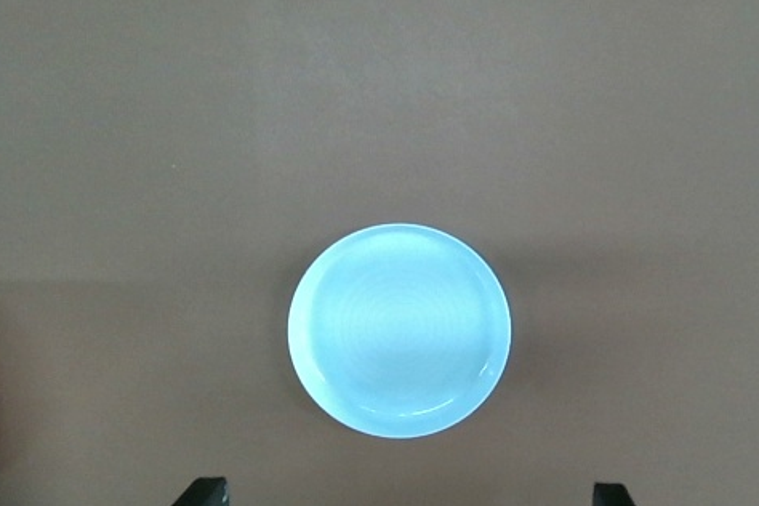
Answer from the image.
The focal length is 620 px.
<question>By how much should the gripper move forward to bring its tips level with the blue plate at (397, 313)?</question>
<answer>36.8 cm</answer>
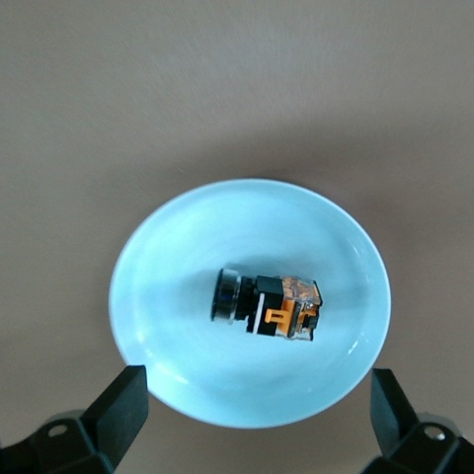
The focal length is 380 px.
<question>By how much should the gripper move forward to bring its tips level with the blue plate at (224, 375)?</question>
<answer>12.1 cm</answer>
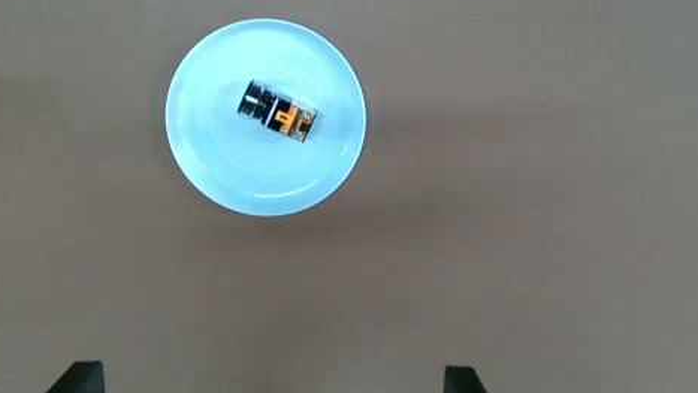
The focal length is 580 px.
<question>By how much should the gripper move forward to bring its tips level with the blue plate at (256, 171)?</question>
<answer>40.8 cm</answer>
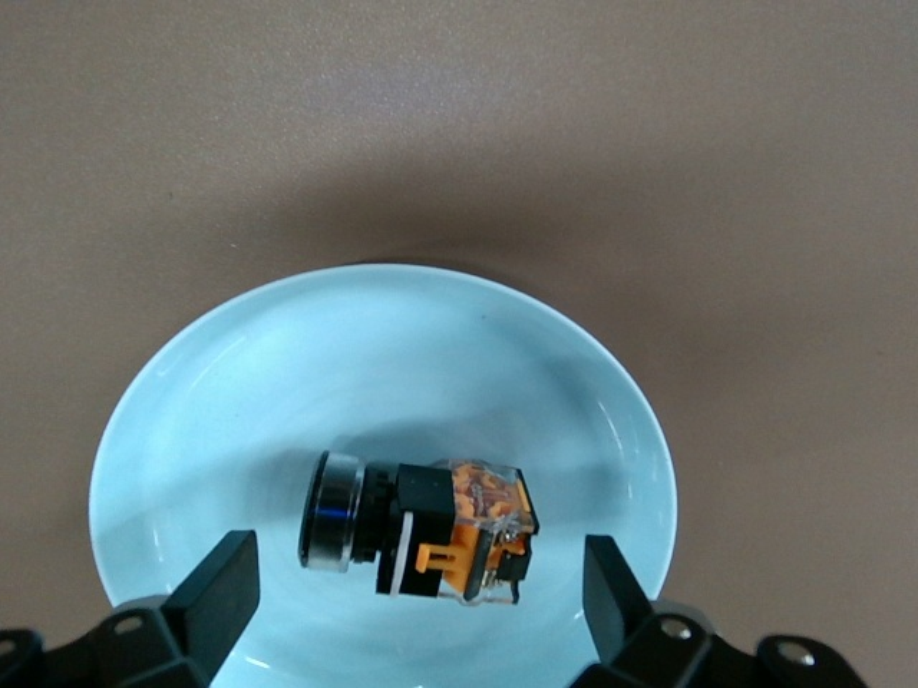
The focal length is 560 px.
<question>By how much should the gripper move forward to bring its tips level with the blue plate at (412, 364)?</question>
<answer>2.0 cm</answer>
